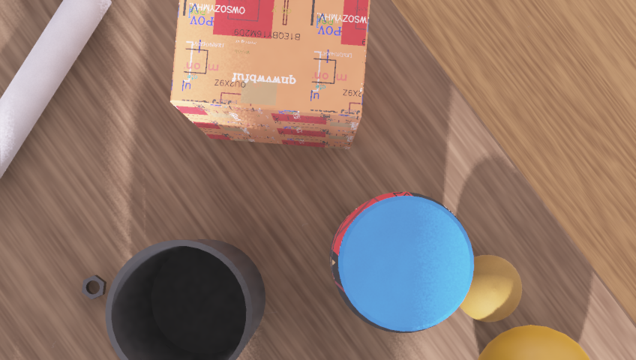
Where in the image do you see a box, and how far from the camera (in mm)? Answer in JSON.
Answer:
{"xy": [272, 69], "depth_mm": 417}

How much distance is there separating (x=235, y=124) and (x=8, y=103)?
0.156 metres

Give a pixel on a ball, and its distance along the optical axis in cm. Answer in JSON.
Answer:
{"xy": [492, 289], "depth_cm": 52.6}

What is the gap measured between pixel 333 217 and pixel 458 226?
0.156 meters

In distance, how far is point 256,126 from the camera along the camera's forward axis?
1.594 feet

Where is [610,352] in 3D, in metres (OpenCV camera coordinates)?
(0.180, 0.106, 0.563)

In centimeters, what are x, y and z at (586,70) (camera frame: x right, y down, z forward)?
(35.8, -14.7, 122.3)

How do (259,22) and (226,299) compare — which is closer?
(259,22)

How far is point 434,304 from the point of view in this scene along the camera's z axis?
420mm

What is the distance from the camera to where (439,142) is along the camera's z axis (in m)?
0.571

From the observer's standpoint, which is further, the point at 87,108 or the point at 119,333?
the point at 87,108

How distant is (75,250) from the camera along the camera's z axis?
56.7 centimetres

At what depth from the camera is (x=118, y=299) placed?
468 millimetres

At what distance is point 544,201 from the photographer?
3.978 ft

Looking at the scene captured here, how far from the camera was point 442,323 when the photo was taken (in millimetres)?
564

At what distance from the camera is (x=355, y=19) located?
41.8 cm

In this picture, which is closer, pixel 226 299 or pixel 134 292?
pixel 134 292

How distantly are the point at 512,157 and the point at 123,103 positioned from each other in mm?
747

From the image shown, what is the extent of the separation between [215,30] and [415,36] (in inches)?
7.58
